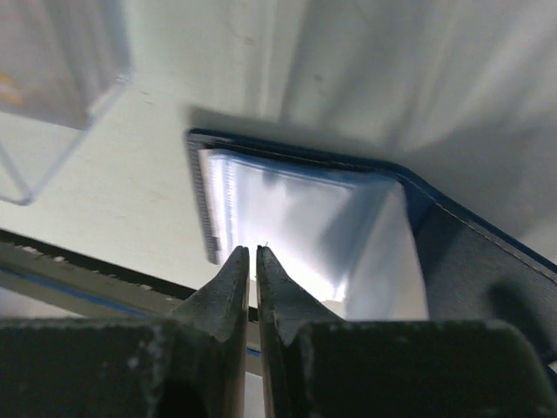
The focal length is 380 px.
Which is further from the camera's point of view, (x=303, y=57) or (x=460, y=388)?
(x=303, y=57)

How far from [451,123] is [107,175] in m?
0.159

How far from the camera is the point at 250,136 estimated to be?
0.482 feet

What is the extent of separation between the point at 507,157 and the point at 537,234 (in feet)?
0.141

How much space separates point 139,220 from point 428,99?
0.545ft

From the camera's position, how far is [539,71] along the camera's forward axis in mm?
106

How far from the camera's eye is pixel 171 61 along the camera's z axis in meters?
0.130

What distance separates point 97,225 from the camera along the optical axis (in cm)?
23.4

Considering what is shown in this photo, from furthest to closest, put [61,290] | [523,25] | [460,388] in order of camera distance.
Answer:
[61,290] > [523,25] > [460,388]

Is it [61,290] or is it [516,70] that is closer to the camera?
[516,70]

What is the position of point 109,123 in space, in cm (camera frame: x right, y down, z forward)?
(-7.5, -3.8, 16.0)

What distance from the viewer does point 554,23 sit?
0.097 meters

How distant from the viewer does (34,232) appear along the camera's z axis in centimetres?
26.6

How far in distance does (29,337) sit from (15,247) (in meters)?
0.325

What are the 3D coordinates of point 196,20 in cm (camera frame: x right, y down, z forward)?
(-2.6, -5.9, 11.6)

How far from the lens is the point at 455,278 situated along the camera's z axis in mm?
142

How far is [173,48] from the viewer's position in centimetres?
12.6
